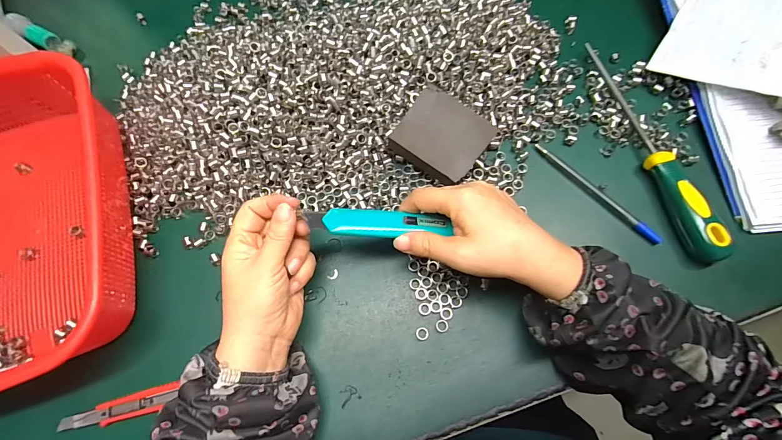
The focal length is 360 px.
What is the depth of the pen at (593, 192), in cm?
34.3
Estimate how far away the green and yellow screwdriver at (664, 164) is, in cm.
34.3
